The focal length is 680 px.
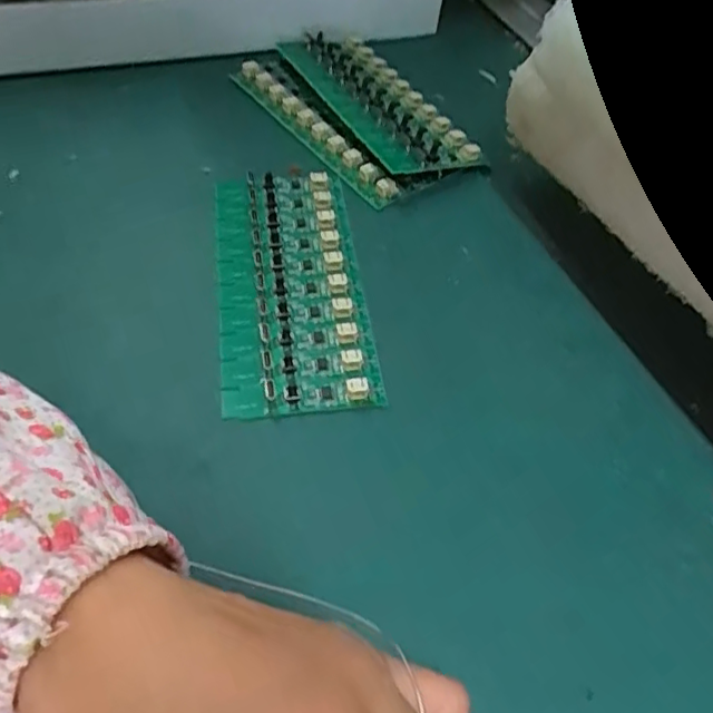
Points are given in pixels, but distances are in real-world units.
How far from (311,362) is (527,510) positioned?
10.0 cm

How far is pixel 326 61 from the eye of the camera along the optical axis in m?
0.396

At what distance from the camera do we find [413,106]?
384 millimetres

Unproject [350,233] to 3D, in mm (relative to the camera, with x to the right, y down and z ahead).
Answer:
(-3, -59, 322)

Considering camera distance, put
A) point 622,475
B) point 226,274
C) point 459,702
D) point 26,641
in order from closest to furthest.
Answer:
1. point 26,641
2. point 459,702
3. point 622,475
4. point 226,274

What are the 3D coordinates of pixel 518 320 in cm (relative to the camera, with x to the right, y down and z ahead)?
(7.2, -1.6, 30.0)

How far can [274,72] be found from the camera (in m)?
0.396

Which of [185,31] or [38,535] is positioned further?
[185,31]

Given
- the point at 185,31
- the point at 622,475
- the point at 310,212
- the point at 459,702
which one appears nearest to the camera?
the point at 459,702

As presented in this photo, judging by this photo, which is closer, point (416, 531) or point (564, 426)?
point (416, 531)

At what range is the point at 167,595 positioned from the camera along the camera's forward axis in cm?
16.6

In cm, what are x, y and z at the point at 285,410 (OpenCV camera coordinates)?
(-2.7, 2.1, 25.9)

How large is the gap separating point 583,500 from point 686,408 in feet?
0.210

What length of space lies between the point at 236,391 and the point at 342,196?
12.7 cm

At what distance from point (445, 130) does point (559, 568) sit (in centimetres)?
24.2

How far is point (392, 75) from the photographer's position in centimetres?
39.4

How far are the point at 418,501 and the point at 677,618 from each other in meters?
0.092

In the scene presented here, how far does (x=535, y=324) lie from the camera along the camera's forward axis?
29.8 cm

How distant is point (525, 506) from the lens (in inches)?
9.65

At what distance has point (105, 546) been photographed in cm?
17.0

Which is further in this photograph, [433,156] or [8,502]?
[433,156]

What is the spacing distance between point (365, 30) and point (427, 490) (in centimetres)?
32.6

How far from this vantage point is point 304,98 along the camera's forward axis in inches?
15.29
